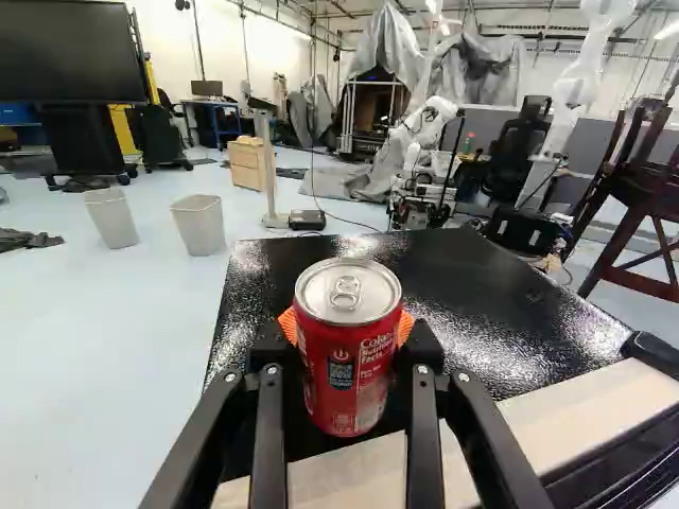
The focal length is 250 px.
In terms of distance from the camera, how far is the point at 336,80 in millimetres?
7010

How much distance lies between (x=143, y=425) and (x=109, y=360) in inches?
16.57

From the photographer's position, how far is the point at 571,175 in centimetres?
242.1

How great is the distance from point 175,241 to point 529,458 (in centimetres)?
250.2

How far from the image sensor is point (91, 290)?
148.7 centimetres

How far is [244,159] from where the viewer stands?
321.2 cm

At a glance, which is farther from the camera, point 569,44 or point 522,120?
point 569,44

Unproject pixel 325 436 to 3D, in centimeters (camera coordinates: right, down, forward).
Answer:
(-1.9, 12.7, 18.8)

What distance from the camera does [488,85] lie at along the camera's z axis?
3372 millimetres

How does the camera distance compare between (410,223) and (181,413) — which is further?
(410,223)

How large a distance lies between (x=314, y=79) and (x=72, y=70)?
5.553 metres

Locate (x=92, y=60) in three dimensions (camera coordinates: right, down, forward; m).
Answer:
(-2.437, -1.938, 2.273)

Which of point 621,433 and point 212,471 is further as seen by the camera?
point 621,433

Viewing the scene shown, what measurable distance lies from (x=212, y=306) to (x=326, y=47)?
25.861 ft

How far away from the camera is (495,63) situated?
3.050 metres

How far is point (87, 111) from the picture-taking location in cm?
267.0

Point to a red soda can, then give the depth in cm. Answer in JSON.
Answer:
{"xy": [345, 367], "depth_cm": 13.8}

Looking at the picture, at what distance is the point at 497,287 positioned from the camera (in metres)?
0.359
